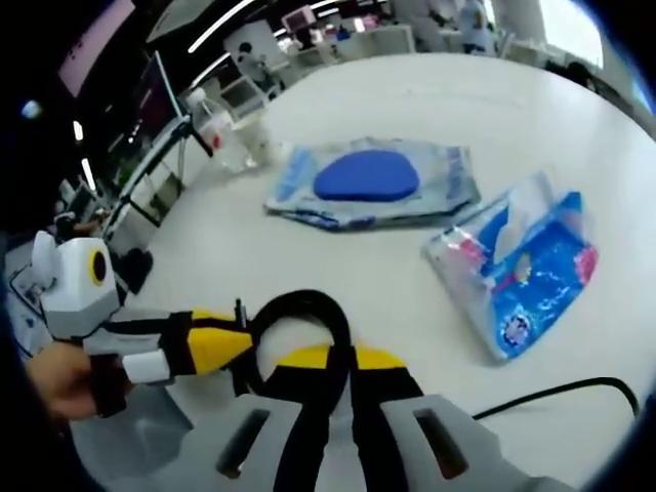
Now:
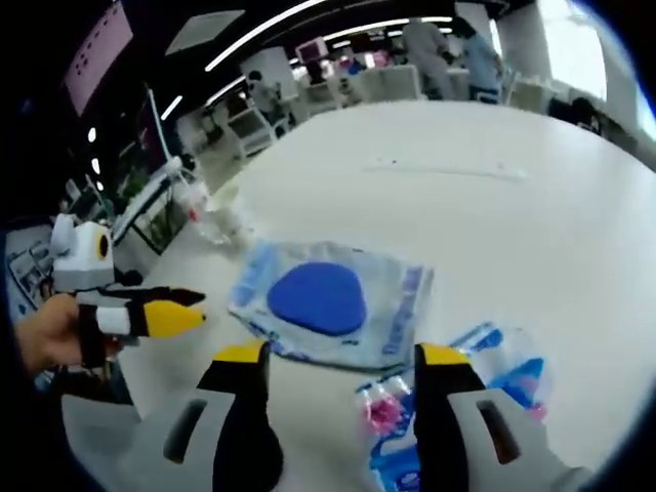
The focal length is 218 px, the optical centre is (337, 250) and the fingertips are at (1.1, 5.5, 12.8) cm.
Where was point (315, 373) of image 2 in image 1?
[380, 235]
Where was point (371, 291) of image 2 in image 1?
[419, 163]
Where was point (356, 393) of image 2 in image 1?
[432, 241]
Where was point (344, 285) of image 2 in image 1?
[392, 162]
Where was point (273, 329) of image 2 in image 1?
[324, 209]
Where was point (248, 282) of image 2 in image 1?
[288, 180]
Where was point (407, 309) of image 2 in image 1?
[457, 167]
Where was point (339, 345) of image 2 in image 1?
[401, 204]
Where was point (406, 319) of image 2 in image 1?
[460, 172]
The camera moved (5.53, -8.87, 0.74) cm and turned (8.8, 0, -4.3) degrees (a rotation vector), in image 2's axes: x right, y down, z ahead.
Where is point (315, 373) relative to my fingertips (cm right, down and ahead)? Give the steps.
In image 1: (380, 235)
Lens distortion: too large to triangulate
Depth ≈ 16.8 cm
Right of the camera ≈ -2.0 cm
Down from the camera ≈ 10.8 cm
Offset = (right, down, depth) - fingertips = (-2.0, 10.8, 16.8) - (1.1, 5.5, 12.8) = (-3.1, 5.3, 4.0) cm
Between the fingers? no
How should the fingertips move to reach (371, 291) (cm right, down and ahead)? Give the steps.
In image 1: (419, 163)
Lens distortion: too large to triangulate
Depth ≈ 19.9 cm
Right of the camera ≈ 3.1 cm
Down from the camera ≈ 3.9 cm
Offset = (right, down, depth) - fingertips = (3.1, 3.9, 19.9) - (1.1, 5.5, 12.8) = (2.0, -1.6, 7.1) cm
Between the fingers? no
